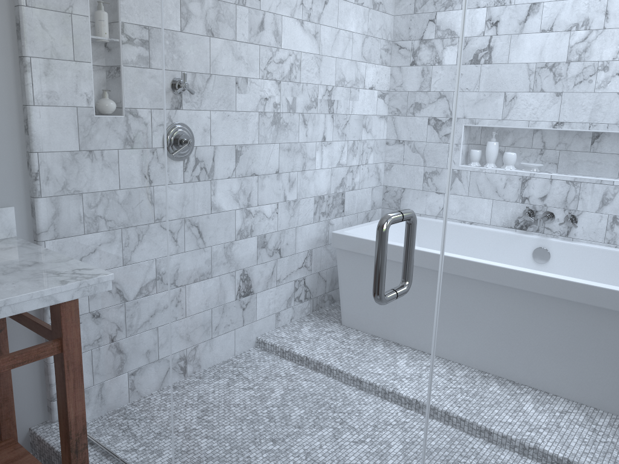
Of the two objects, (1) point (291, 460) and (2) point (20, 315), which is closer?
(2) point (20, 315)

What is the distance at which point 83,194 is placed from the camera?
160 inches

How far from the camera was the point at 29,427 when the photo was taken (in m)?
2.09

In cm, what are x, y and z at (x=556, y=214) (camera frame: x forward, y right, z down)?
(453, 209, -15)

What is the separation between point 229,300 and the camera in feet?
12.8

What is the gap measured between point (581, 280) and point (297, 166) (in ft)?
7.62

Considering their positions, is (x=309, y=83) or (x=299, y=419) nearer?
(x=299, y=419)

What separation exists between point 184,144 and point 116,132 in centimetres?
54

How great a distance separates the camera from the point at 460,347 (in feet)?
12.4

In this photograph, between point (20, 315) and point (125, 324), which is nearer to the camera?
point (20, 315)

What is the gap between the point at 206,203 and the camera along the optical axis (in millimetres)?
4061

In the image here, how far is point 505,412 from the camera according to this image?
3355 millimetres

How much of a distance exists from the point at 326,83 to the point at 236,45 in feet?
2.84

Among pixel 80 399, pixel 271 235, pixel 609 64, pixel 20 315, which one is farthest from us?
pixel 609 64

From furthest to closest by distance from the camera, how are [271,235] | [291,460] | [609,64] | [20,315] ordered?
[609,64] > [271,235] > [291,460] > [20,315]

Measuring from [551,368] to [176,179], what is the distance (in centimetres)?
299

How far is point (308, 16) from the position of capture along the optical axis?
485 cm

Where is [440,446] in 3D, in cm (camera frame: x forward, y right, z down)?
(308, 76, 124)

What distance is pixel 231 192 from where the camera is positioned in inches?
164

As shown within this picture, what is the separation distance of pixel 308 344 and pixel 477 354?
1.18 m

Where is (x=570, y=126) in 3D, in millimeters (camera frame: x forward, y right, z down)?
(4647, 2266, -914)

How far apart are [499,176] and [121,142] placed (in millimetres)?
3200

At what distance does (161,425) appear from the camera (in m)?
3.44
